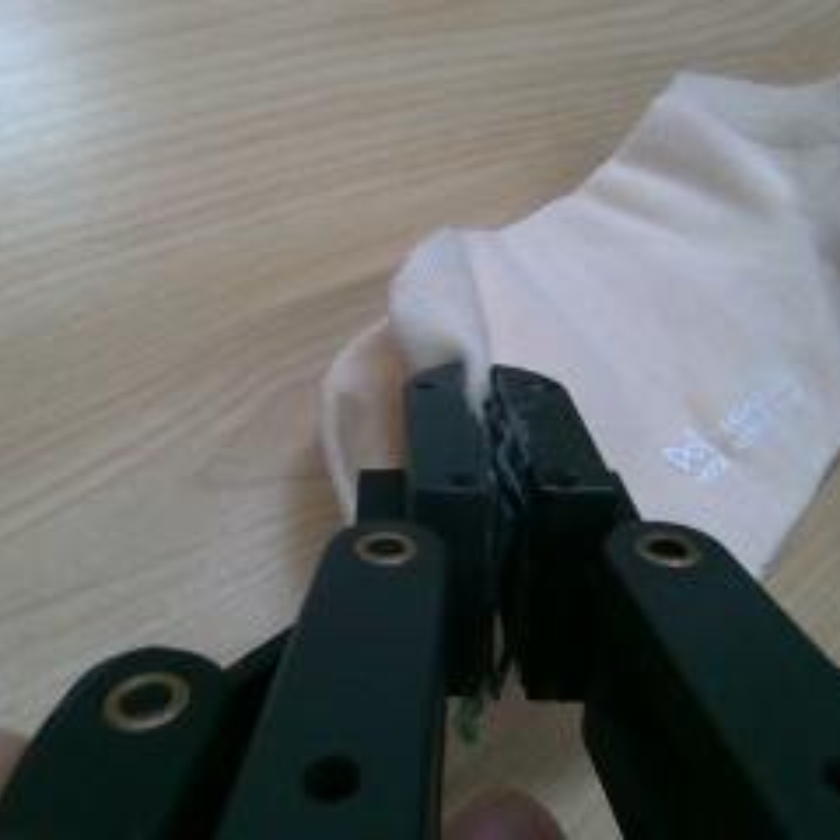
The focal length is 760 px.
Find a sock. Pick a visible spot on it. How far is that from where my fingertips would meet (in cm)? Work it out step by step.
Where the fingertips would meet: at (470, 433), depth ~ 11.2 cm
Sock: at (743, 288), depth ~ 17.0 cm
Forward = object depth - fingertip depth = 17.0 - 11.2 = 5.8 cm
Right of the fingertips ~ 6.6 cm
Down from the fingertips ~ -3.1 cm
Total distance = sqrt(forward**2 + right**2 + down**2) = sqrt(5.8**2 + 6.6**2 + (-3.1)**2) = 9.3 cm
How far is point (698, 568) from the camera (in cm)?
7.2
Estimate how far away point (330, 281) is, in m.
0.165
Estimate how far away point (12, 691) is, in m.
0.108
